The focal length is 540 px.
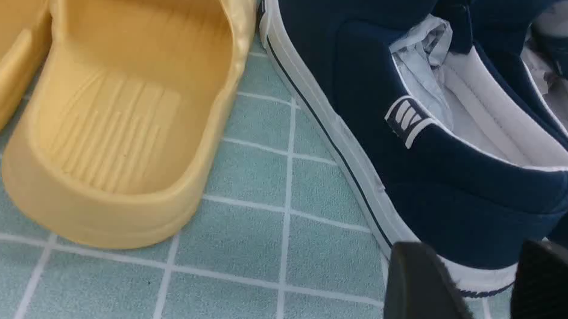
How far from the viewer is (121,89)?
0.870 ft

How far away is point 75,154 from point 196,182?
5.2cm

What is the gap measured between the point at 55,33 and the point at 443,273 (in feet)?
0.738

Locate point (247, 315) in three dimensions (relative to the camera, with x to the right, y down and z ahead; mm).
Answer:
(-15, 63, 222)

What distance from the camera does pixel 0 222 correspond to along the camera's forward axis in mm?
214

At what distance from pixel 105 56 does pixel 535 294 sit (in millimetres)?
234

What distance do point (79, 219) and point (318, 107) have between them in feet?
0.478

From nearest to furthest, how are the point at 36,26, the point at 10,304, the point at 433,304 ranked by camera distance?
1. the point at 433,304
2. the point at 10,304
3. the point at 36,26

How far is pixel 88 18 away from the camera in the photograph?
0.287m

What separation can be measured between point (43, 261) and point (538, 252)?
0.175 meters

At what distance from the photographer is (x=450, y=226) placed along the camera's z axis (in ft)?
0.753

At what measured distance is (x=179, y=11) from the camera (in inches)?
12.67

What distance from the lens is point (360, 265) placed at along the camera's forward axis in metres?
0.258

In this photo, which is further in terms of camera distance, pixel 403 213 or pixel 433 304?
pixel 403 213

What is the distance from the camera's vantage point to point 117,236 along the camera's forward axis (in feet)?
0.678

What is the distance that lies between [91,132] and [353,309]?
0.457 feet

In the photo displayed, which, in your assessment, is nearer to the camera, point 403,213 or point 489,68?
point 403,213

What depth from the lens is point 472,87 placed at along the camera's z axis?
28.5 cm

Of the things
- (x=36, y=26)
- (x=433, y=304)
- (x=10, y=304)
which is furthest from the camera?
(x=36, y=26)

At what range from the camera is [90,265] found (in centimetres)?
21.4

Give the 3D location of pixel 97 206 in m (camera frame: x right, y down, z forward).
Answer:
(-0.069, 0.017, 0.199)

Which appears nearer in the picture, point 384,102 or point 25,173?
point 25,173

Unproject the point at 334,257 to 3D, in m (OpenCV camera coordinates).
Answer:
(0.023, 0.046, 0.255)
